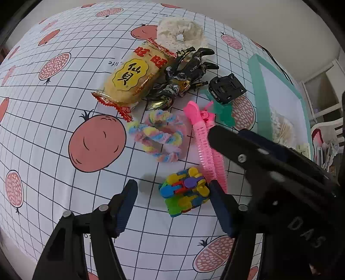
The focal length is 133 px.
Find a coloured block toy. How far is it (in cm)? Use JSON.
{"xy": [185, 191], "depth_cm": 10.9}
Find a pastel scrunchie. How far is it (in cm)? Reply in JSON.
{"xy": [159, 135], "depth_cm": 11.1}
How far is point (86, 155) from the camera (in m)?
0.12
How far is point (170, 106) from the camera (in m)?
0.14
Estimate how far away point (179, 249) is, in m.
0.12
